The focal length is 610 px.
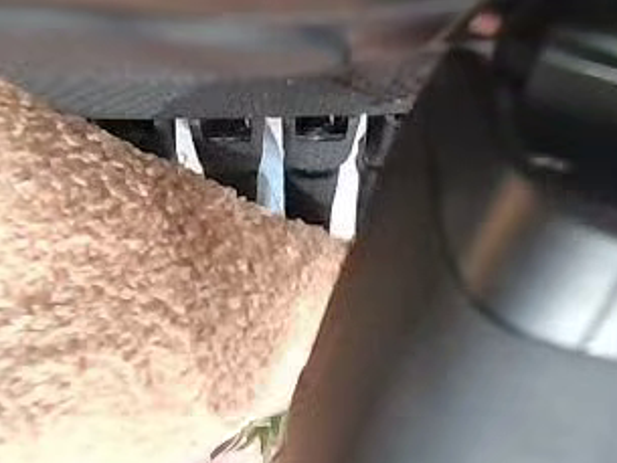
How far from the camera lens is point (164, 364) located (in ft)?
0.33

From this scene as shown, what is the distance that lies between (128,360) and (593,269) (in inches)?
2.81

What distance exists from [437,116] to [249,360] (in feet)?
0.21

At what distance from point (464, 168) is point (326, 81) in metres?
0.03

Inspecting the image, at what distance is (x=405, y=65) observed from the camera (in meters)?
0.07

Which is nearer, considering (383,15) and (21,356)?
(383,15)

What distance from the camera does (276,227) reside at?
0.11m

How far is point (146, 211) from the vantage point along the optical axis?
0.10 meters

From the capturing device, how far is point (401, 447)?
0.07 meters

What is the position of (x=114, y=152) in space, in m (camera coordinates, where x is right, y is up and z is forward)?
(-0.033, 0.013, 0.101)

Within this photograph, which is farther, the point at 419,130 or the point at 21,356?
the point at 21,356

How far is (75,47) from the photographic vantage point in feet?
0.21

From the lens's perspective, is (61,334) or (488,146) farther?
(61,334)

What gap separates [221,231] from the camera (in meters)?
0.11

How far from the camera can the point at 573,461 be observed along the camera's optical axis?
0.208 feet

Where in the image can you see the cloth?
(41, 298)

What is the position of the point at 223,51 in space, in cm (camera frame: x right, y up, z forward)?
(-0.9, 1.8, 6.5)
